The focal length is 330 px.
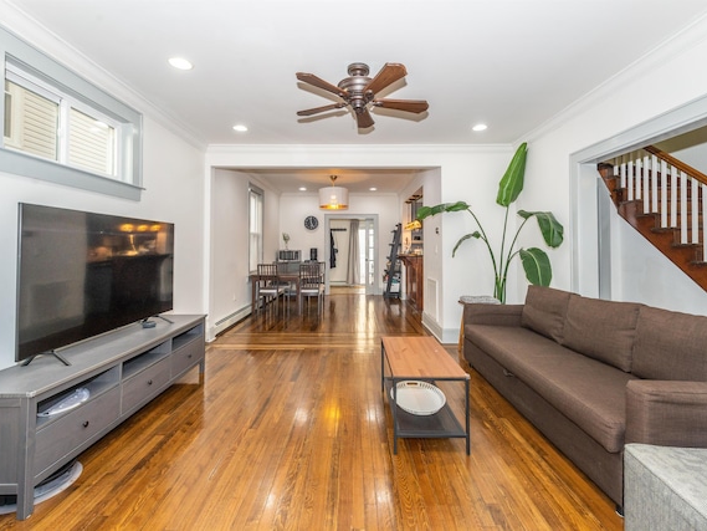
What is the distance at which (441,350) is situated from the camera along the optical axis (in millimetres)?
2559

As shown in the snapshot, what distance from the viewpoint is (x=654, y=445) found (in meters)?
1.39

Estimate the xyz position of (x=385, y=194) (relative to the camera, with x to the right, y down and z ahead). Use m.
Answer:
(0.87, -1.90, 8.98)

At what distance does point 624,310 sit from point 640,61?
1.84 m

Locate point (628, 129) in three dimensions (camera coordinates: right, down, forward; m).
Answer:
(2.20, -1.08, 2.67)

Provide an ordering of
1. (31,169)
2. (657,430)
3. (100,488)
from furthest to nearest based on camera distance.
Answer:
(31,169), (100,488), (657,430)

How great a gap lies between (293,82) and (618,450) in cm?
319

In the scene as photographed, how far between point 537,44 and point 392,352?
2398 millimetres

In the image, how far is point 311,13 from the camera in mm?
1980

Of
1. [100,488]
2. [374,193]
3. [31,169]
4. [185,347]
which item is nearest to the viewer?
[100,488]

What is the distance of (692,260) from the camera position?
10.2 ft

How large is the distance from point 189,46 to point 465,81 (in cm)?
212

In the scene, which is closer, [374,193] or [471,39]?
[471,39]

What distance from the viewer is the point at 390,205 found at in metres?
9.01

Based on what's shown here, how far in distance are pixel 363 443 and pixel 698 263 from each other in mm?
3393

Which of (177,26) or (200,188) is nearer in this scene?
(177,26)

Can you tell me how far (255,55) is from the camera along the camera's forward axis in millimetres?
2412

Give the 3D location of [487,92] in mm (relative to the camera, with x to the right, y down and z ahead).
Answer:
(1200, -1544, 2988)

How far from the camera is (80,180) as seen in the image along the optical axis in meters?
2.44

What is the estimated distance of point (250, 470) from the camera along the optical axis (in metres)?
1.87

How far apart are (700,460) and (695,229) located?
2.87 meters

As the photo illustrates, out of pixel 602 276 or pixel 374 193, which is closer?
pixel 602 276

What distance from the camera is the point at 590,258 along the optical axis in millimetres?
3380
